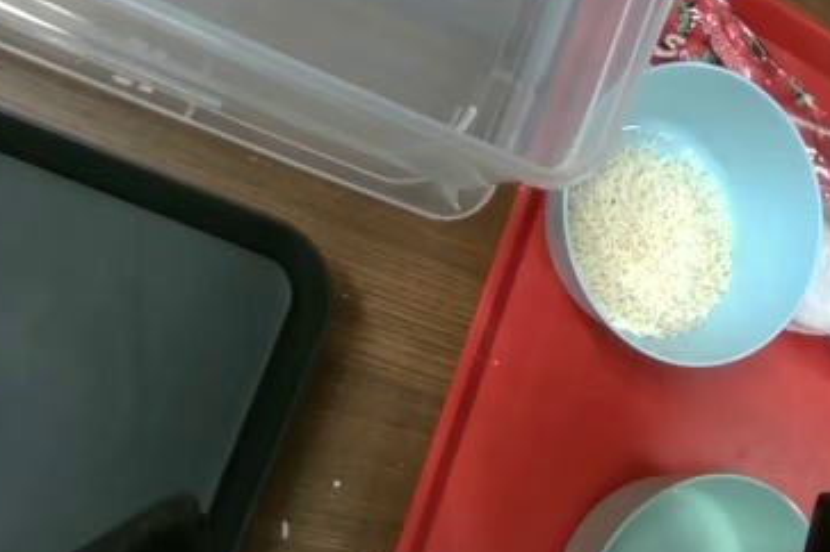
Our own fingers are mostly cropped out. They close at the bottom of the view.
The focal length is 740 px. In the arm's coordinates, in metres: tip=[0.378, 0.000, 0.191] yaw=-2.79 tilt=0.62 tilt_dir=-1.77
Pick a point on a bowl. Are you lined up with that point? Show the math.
Bowl: pixel (703, 110)
Spot straight below the gripper: (329, 385)
Gap right in the picture: about 0.148 m
Gap up in the picture: about 0.114 m
Picture right, in the arm's axes = (cos(yaw), sin(yaw)) = (cos(-2.79), sin(-2.79)) = (-0.939, -0.344)
Picture up, in the arm's axes = (-sin(yaw), cos(yaw)) = (0.344, -0.939)
Move = gap right * picture right + gap up * picture up = 0.148 * (-0.939, -0.344) + 0.114 * (0.344, -0.939) = (-0.100, -0.158) m
Goal = tip + move = (0.378, 0.000) + (-0.100, -0.158) = (0.278, -0.158) m
Distance to move = sqrt((-0.100)^2 + (-0.158)^2) = 0.187 m
Lined up (within 0.02 m)? 0.187 >= 0.02, so no
